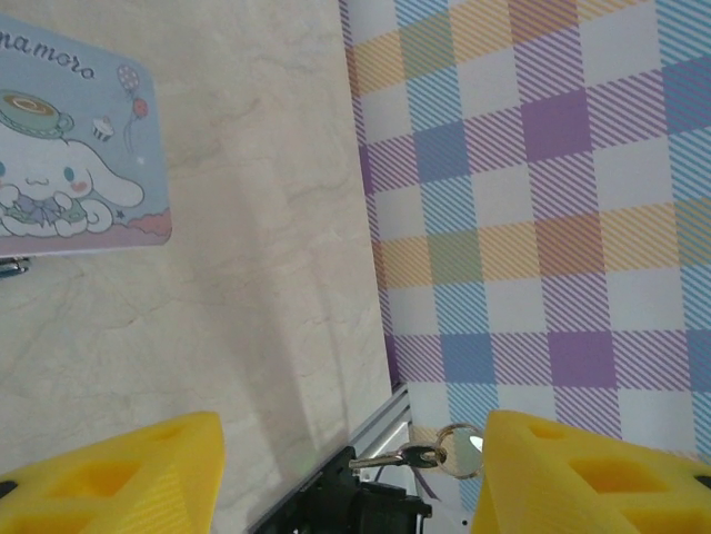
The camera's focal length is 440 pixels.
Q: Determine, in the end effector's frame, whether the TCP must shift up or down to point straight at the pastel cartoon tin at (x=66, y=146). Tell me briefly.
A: Go up.
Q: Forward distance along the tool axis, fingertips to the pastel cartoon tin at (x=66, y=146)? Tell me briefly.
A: Something like 0.192 meters.
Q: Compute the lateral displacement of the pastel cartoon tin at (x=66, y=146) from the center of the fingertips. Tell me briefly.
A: I'd say 0.167 meters to the left.
